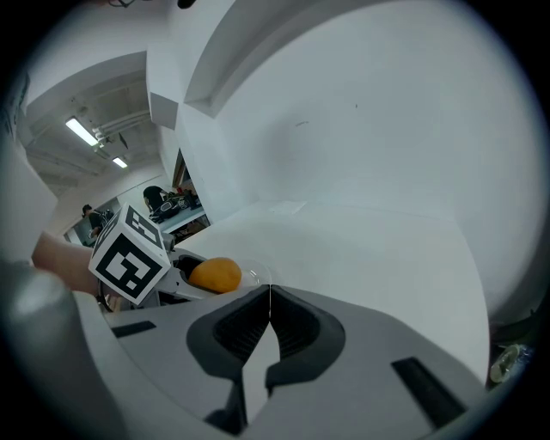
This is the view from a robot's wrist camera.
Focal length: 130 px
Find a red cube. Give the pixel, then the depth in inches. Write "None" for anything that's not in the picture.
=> None
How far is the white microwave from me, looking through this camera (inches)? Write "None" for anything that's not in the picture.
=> None
